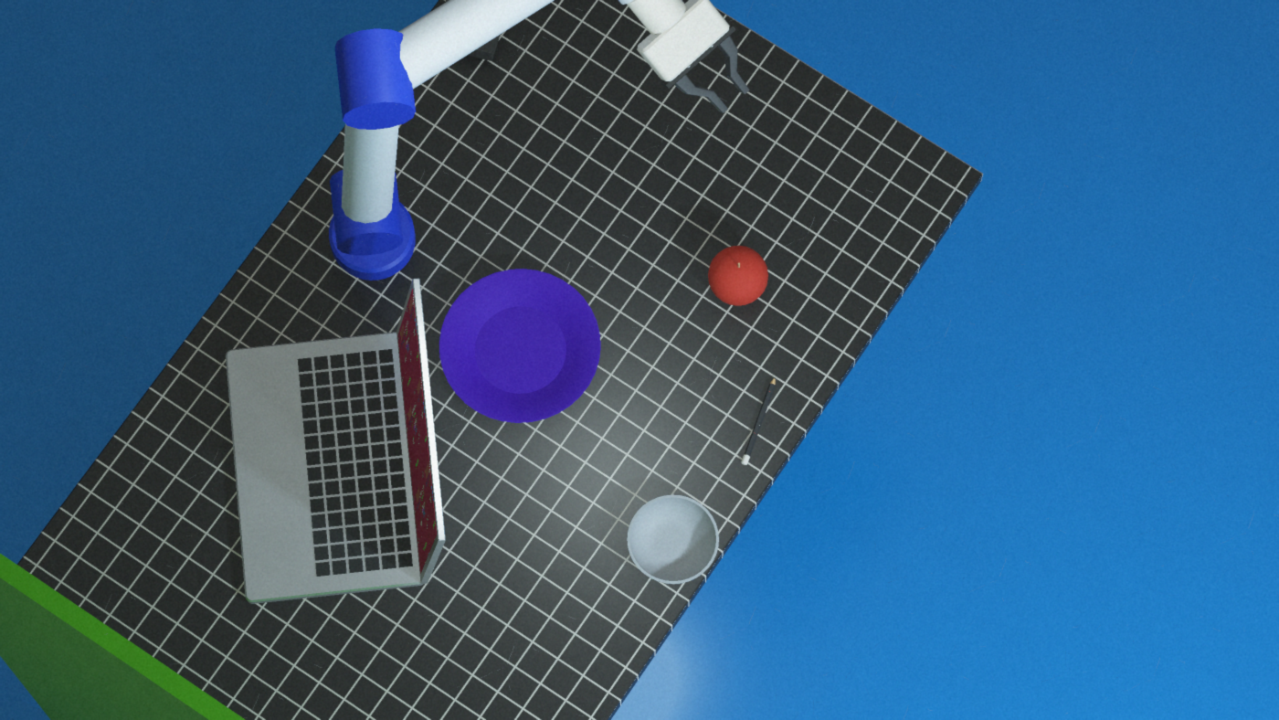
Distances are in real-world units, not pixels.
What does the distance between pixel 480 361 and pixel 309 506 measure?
26.4 cm

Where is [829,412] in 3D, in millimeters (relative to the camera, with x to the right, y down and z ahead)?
(258, 72, 4871)

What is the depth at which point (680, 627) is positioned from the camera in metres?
4.782

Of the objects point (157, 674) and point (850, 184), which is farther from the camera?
point (850, 184)

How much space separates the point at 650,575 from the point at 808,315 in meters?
0.373

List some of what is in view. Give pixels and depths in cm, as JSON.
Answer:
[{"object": "plate", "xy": [520, 345], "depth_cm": 419.4}, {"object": "laptop", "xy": [336, 463], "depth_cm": 414.3}]

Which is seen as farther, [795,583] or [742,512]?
[795,583]

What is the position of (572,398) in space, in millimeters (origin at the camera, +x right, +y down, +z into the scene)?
(-78, 45, 4157)

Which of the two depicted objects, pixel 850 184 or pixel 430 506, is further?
pixel 850 184

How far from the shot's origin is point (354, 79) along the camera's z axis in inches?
146.69

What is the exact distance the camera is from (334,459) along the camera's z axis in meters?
4.144

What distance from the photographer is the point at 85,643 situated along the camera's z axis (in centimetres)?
358.6

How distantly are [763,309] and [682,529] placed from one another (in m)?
0.285

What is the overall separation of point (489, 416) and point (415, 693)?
334mm

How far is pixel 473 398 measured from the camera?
4160 millimetres

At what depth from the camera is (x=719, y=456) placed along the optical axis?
4.157 metres

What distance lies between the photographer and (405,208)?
13.828ft

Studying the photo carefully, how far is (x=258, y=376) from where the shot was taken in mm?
4175
